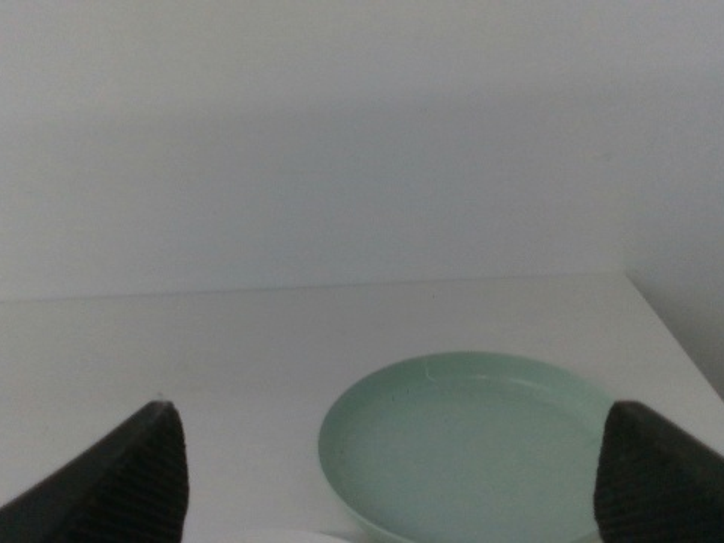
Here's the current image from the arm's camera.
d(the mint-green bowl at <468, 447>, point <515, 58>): 12.7 inches
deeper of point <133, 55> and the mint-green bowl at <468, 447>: Point <133, 55>
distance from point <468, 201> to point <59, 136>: 14.4 inches
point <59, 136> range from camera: 23.6 inches
